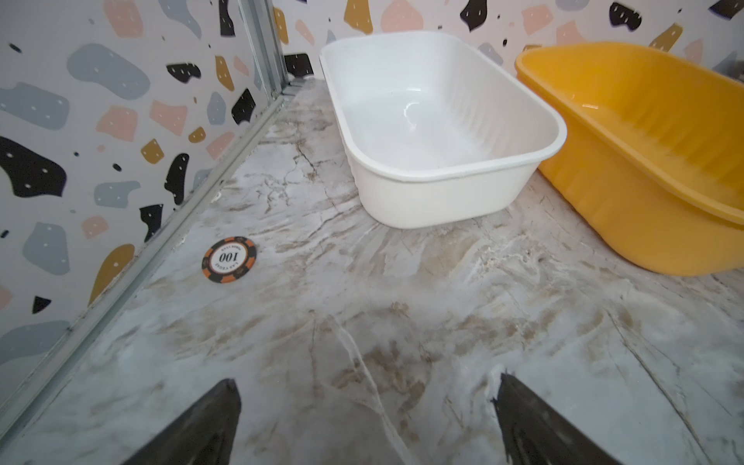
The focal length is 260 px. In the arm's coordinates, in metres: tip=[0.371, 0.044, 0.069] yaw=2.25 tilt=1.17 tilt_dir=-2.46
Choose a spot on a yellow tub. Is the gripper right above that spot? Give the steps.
Yellow tub: at (647, 167)
Where the gripper would land: (368, 417)
Offset right in the image ≈ 0.170 m
Offset up in the image ≈ 0.112 m
Image right, in the arm's axes = (cos(yaw), sin(yaw)) = (cos(2.25), sin(2.25)) = (-0.628, 0.778)
Image up, in the arm's axes = (-sin(yaw), cos(yaw)) = (-0.778, -0.628)
Move = offset right * image right + offset up * image up = 0.170 * (-0.628, 0.778) + 0.112 * (-0.778, -0.628) = (-0.194, 0.062) m
Target = tip + move = (0.371, 0.044) + (-0.194, 0.062) = (0.177, 0.106) m
Length of the move = sqrt((-0.194)^2 + 0.062^2) = 0.204 m
Lined up (within 0.02 m)? 0.204 >= 0.02, so no
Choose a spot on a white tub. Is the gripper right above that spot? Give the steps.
White tub: at (450, 134)
Where the gripper would land: (368, 417)
Offset right in the image ≈ 0.093 m
Offset up in the image ≈ 0.252 m
Image right, in the arm's axes = (cos(yaw), sin(yaw)) = (cos(2.25), sin(2.25)) = (-0.628, 0.778)
Image up, in the arm's axes = (-sin(yaw), cos(yaw)) = (-0.778, -0.628)
Move = offset right * image right + offset up * image up = 0.093 * (-0.628, 0.778) + 0.252 * (-0.778, -0.628) = (-0.254, -0.086) m
Target = tip + move = (0.371, 0.044) + (-0.254, -0.086) = (0.117, -0.042) m
Length of the move = sqrt((-0.254)^2 + (-0.086)^2) = 0.268 m
Lined up (within 0.02 m)? 0.268 >= 0.02, so no
